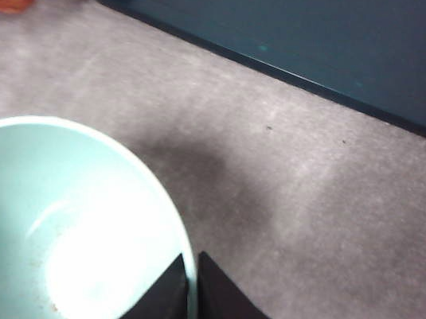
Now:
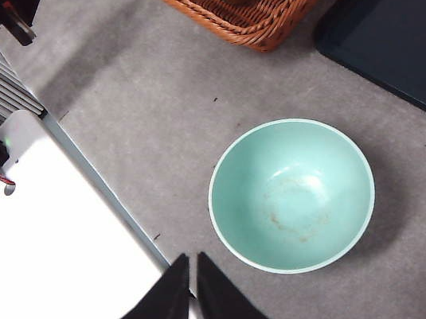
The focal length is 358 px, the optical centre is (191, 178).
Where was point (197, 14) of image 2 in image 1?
out of view
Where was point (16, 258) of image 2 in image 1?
out of view
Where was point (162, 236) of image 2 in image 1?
out of view
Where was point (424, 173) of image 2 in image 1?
[274, 174]
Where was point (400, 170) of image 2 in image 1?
[238, 176]
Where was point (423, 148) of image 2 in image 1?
[265, 133]
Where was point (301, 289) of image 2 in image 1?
out of view
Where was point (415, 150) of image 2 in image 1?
[254, 139]
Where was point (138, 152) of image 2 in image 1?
out of view
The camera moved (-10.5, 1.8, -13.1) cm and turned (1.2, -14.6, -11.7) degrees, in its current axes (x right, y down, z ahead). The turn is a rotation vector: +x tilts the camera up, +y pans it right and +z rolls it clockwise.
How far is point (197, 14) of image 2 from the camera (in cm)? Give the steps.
In image 1: out of view, so can't triangulate
Depth ≈ 35.3 cm
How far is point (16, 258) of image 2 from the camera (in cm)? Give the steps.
In image 1: out of view, so can't triangulate
Depth ≈ 41.6 cm
